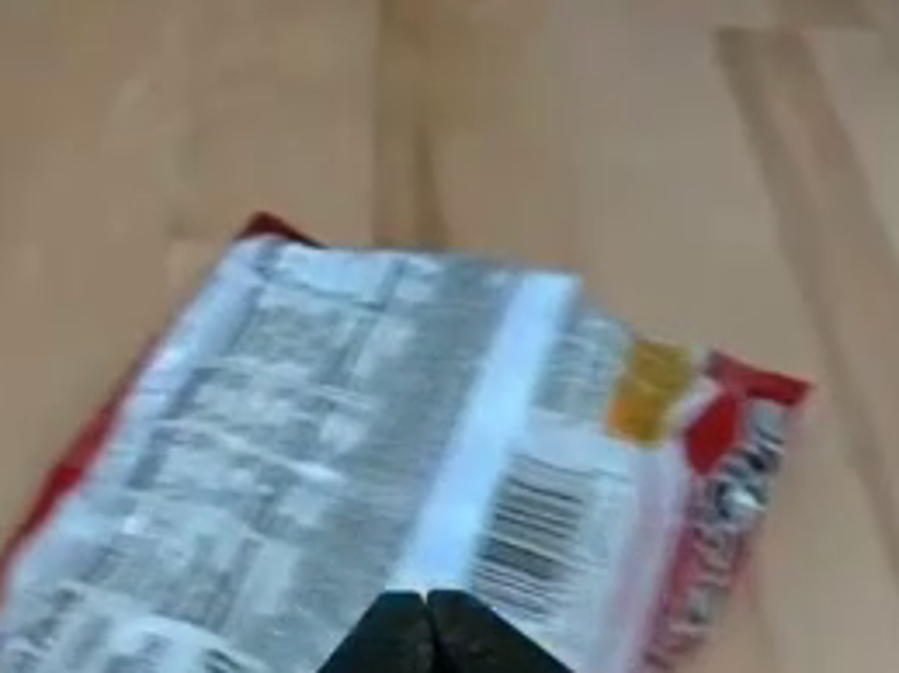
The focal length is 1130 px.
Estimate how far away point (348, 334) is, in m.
0.201
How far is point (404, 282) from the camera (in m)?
0.209
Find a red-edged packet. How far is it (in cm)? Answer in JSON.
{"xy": [390, 424], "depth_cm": 18.6}
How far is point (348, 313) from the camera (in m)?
0.205
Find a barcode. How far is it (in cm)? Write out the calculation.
Position in the image: (536, 518)
Endpoints: (486, 530), (577, 553)
Size in pixels = √((577 - 486)² + (553 - 530)²) = 94 px
True size ≈ 1.4 cm
Depth = focal length × true size / size in pixels = 1130 × 1.4 / 94 = 16.8 cm
